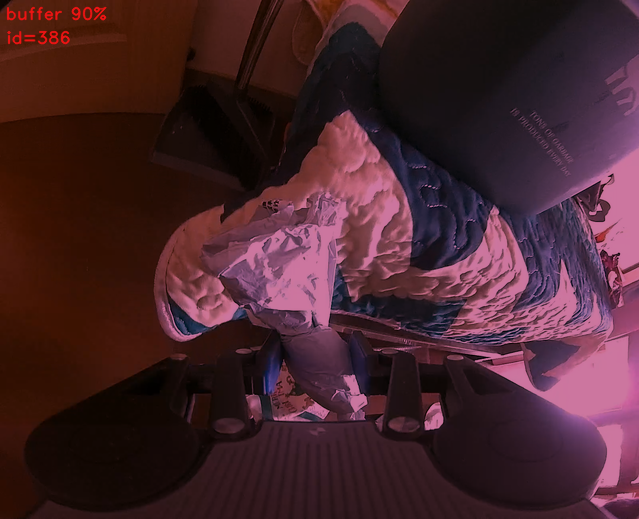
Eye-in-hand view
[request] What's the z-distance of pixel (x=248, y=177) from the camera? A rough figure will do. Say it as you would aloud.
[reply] Fifty-six centimetres
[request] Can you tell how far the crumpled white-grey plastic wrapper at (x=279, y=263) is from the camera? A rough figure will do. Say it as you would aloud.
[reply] Eleven centimetres
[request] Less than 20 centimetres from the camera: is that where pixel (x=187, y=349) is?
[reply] No
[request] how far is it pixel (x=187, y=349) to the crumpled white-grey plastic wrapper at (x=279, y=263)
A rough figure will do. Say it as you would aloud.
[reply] Forty centimetres
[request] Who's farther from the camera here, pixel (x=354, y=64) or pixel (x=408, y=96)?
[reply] Pixel (x=354, y=64)
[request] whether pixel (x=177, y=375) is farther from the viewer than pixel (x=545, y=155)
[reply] No
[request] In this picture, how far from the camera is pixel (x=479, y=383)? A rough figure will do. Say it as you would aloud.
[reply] Seven centimetres
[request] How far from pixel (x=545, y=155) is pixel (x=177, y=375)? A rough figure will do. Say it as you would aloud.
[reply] Twenty-three centimetres
